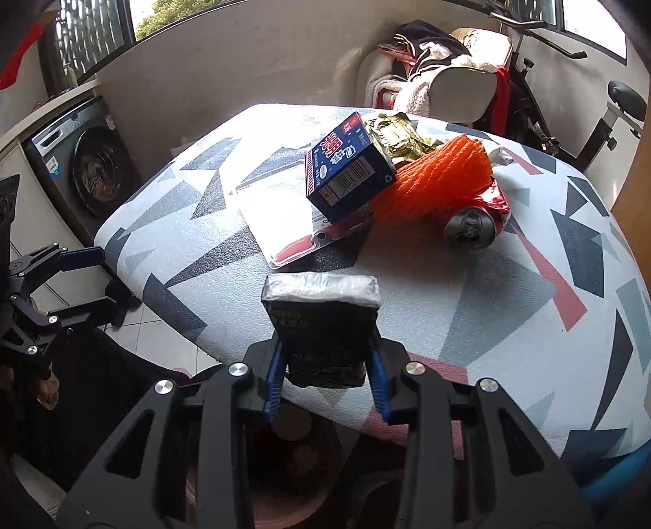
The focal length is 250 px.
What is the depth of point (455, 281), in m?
0.20
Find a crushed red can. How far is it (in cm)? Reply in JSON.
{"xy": [476, 216], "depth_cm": 18.6}
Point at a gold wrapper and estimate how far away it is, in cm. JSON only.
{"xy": [397, 134], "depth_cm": 25.9}
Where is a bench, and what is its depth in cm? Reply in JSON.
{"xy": [468, 293], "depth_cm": 19.2}
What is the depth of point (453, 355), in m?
0.16
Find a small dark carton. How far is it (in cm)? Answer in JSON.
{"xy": [322, 326], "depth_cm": 9.5}
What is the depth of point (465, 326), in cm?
17.3
